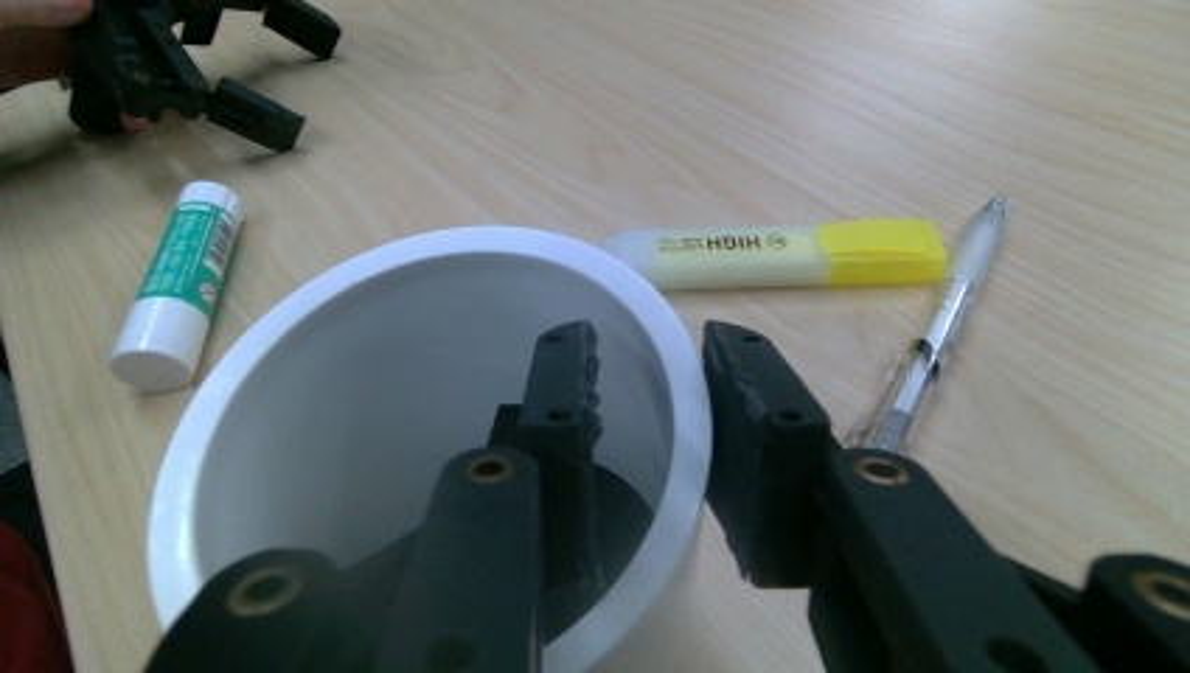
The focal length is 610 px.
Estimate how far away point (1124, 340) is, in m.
0.19
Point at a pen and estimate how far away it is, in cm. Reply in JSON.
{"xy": [882, 427], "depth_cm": 17.5}
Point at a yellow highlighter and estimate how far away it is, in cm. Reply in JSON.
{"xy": [885, 250], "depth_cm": 20.9}
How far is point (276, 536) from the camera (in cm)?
10.2
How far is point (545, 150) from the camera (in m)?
0.29
